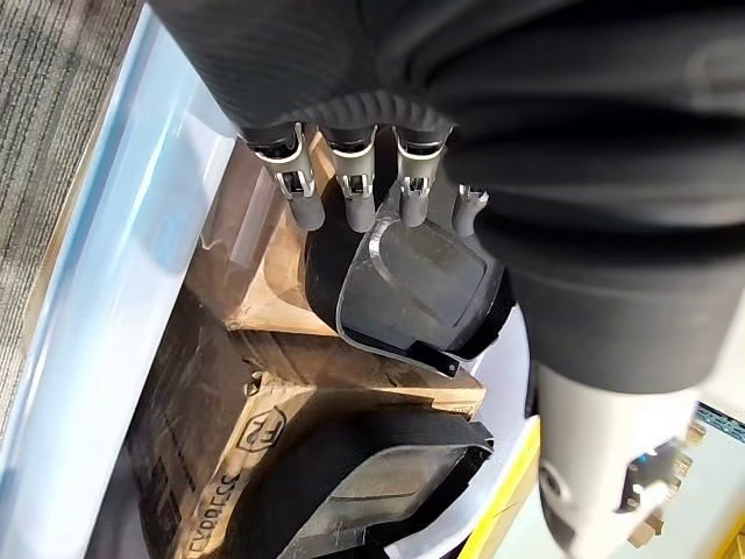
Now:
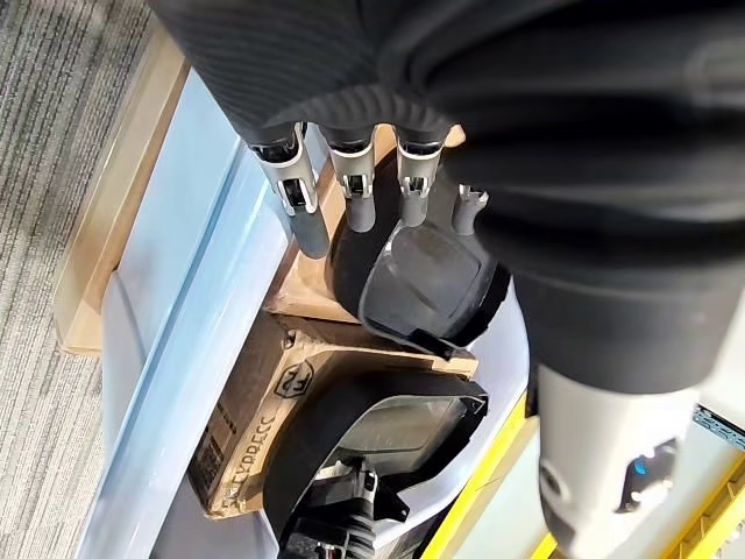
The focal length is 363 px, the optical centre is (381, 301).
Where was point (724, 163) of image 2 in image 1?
on the gripper
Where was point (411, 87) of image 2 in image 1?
on the gripper
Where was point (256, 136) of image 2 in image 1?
on the gripper
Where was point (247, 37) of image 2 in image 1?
on the gripper
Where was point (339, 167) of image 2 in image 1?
on the gripper
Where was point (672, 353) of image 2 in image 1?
on the gripper
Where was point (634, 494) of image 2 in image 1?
on the gripper
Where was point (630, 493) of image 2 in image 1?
on the gripper
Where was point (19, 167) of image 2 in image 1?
out of view
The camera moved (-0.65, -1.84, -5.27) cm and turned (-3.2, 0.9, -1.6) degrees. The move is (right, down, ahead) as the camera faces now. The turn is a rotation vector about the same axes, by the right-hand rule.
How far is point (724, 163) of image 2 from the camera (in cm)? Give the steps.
Match in image 1: it moves with the camera, so can't triangulate
Depth ≈ 4.0 cm
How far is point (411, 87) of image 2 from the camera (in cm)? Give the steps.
Match in image 1: it moves with the camera, so can't triangulate
Depth ≈ 6.1 cm
